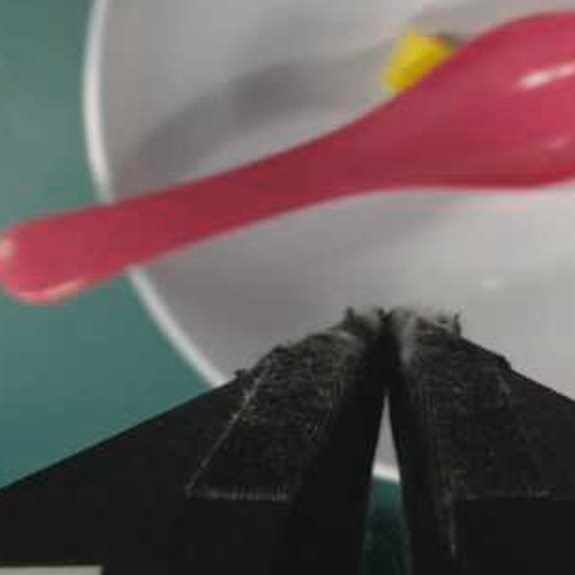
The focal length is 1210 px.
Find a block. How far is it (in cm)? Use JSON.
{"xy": [415, 58], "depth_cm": 28.8}
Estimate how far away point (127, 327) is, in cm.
33.1
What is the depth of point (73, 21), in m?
0.32
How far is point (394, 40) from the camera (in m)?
0.29
